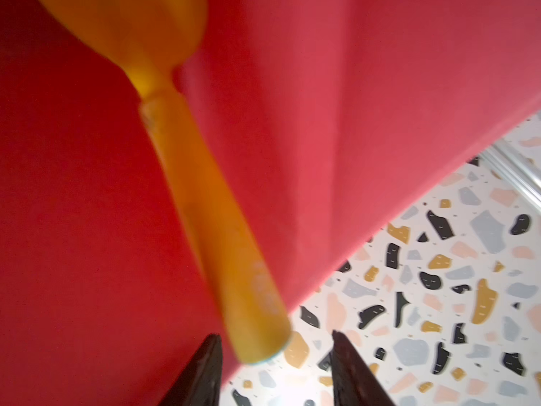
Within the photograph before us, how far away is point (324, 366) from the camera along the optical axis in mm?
446

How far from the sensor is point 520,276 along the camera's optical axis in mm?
405

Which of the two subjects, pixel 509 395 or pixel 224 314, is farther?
pixel 509 395

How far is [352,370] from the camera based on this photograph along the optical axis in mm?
69

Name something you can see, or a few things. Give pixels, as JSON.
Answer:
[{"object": "bucket", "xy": [366, 132]}, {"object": "orange trowel", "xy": [204, 207]}]

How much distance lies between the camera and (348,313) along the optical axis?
0.447 meters

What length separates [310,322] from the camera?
455mm

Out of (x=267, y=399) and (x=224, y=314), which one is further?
(x=267, y=399)

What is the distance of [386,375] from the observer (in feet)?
1.427

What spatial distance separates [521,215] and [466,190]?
0.309 ft

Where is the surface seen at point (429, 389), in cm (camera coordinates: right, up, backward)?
(28.9, -31.7, -42.5)

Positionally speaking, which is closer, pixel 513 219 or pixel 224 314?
pixel 224 314

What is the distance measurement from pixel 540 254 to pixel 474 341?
0.180m

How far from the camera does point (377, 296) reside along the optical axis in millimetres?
441

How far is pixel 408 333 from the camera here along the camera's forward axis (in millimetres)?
432

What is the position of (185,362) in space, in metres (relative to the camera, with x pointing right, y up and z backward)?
(-0.036, -0.064, -0.104)

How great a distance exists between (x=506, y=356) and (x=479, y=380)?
0.062 m

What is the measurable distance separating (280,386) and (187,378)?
1.573 feet
